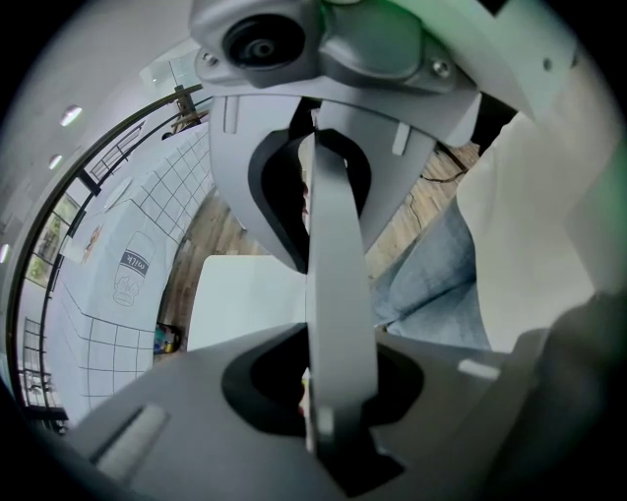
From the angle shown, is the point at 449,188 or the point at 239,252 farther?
the point at 449,188

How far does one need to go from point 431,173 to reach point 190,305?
2.709 metres

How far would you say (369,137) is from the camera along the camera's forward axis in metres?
0.044

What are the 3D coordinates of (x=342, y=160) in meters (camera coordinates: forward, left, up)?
(0.094, -0.020, 0.063)

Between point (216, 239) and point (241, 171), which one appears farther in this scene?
point (216, 239)

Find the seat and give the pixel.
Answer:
(243, 297)

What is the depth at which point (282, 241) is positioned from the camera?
8.4cm

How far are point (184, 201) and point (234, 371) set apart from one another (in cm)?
60.8

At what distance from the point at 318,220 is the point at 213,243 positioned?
1.205 m

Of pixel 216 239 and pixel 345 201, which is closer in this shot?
pixel 345 201

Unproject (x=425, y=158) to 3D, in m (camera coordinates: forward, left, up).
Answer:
(0.045, -0.045, 0.037)

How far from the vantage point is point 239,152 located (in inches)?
2.00

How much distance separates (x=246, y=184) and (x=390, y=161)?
0.062m

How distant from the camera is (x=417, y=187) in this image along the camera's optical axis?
4.159ft

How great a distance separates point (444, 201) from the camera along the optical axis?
1194 mm

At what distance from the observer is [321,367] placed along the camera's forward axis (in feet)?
0.137

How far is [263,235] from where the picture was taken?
0.273ft

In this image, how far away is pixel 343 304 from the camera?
0.179ft
